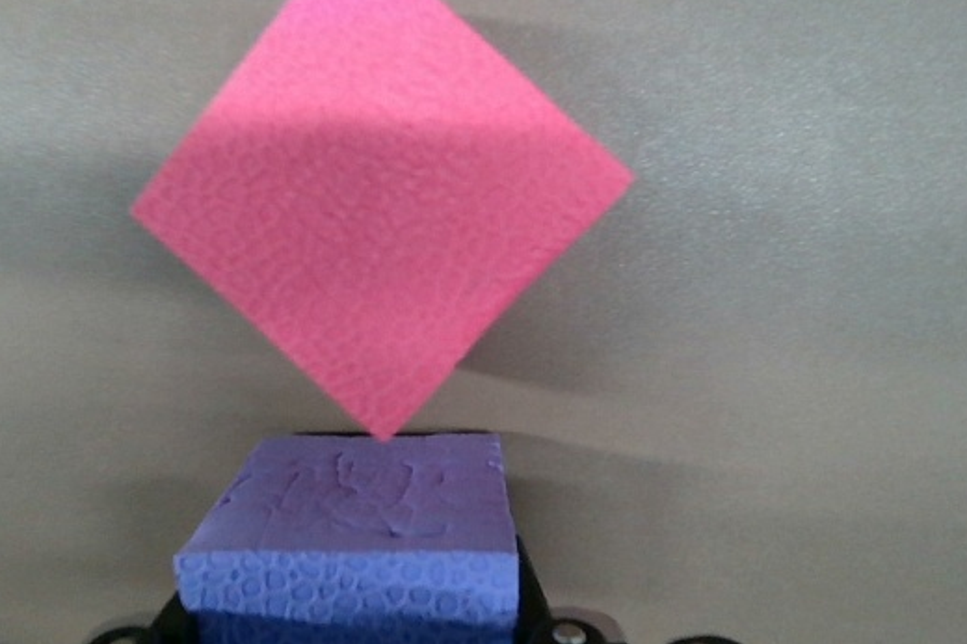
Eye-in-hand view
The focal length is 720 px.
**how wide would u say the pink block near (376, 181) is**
0.057 meters, roughly.

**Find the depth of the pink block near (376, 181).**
It's roughly 0.114 meters from the lens.

